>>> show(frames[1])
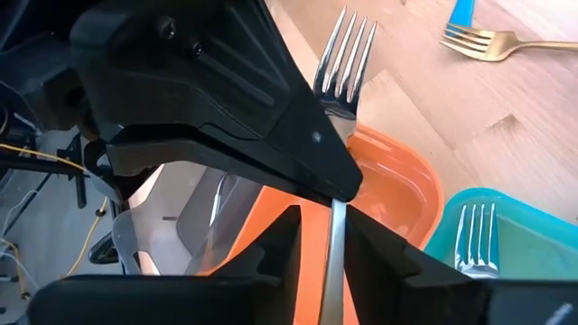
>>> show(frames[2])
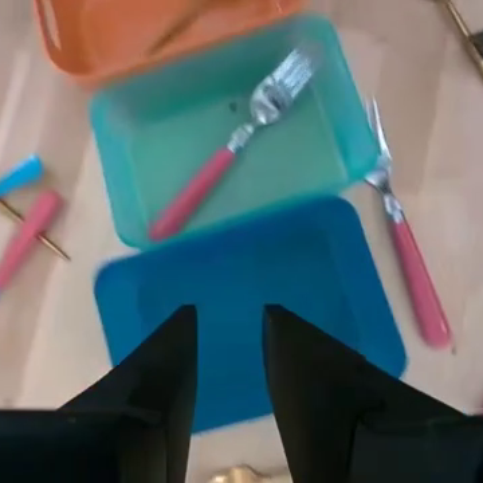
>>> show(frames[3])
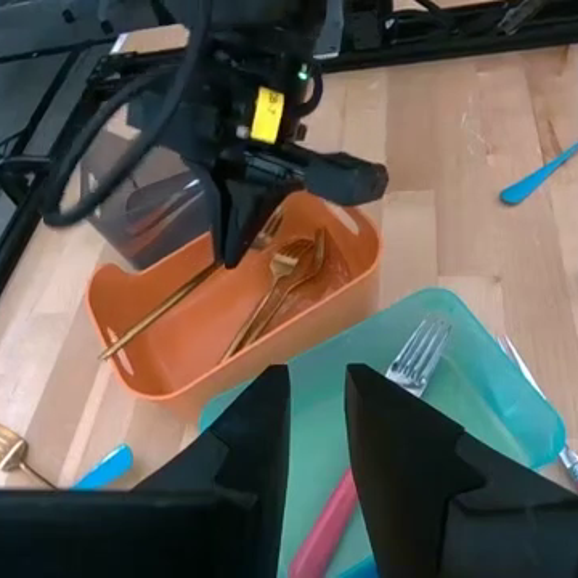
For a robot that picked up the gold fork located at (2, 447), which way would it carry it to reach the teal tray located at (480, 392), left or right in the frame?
right
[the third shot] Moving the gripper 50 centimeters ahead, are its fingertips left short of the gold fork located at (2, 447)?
no
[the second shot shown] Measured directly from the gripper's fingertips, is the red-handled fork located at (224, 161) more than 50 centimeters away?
no
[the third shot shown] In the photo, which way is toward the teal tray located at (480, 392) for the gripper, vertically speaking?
down
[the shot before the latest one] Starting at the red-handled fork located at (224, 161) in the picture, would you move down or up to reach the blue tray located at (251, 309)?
down
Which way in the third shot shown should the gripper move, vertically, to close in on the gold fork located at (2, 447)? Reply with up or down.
down
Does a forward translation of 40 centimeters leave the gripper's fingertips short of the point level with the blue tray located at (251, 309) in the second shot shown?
no
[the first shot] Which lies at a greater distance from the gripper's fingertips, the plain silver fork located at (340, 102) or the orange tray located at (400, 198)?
the orange tray
